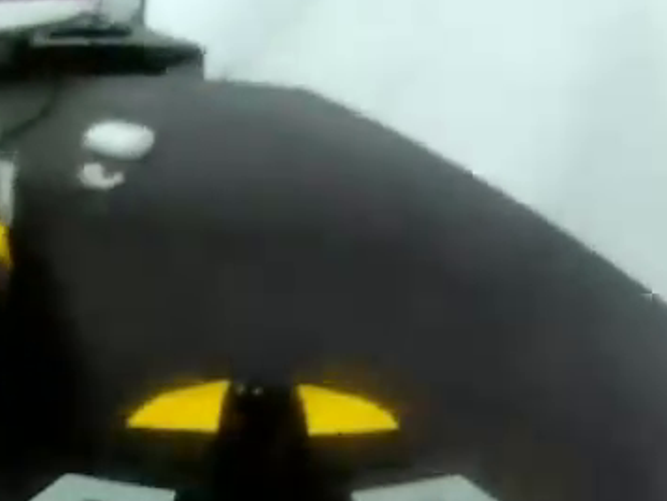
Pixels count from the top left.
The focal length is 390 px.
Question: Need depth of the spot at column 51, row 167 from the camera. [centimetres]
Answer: 25.6 centimetres or so.

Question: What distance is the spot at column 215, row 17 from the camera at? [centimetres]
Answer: Estimated at 115.0 centimetres.

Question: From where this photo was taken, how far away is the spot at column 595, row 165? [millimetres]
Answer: Approximately 399 millimetres.

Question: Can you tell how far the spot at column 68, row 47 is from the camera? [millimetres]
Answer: The depth is 909 millimetres.

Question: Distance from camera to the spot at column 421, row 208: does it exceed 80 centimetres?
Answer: no

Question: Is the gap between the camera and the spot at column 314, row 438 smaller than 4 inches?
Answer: yes

